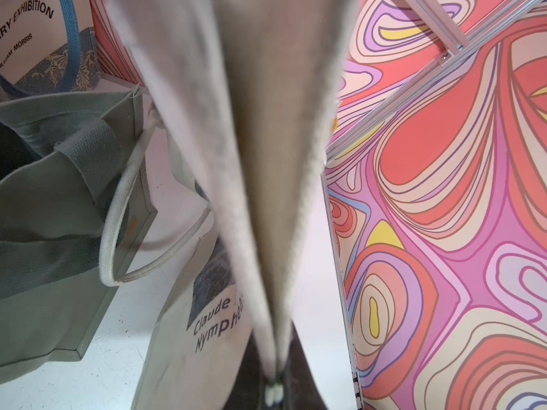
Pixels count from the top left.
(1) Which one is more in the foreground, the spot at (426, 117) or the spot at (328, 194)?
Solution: the spot at (426, 117)
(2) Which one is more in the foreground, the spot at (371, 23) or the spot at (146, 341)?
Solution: the spot at (146, 341)
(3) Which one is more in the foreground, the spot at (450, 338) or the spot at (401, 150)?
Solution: the spot at (450, 338)
